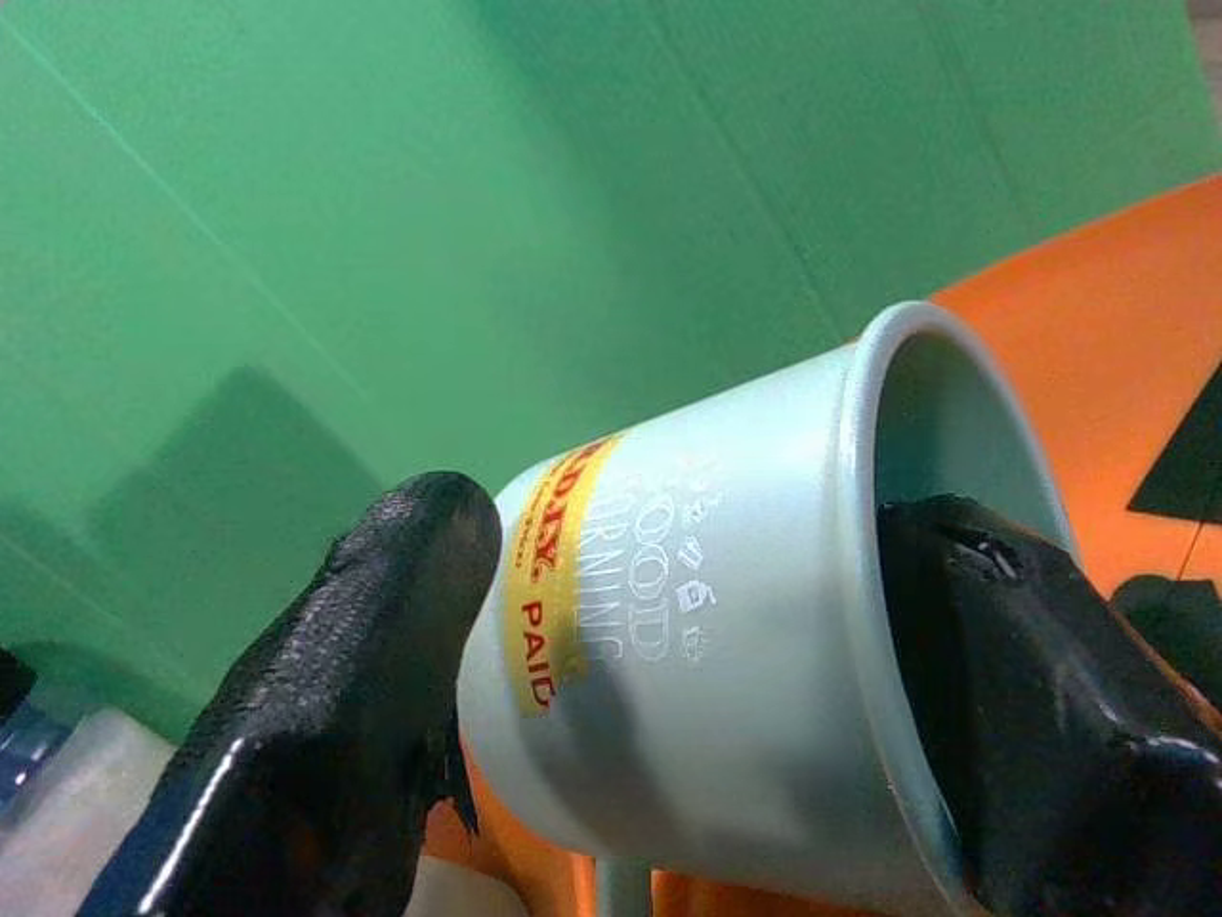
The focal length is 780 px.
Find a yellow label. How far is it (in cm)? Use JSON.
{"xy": [541, 640], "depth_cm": 10.6}
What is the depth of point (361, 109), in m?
0.28
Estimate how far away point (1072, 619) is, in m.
0.07
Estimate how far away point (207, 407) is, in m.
0.33
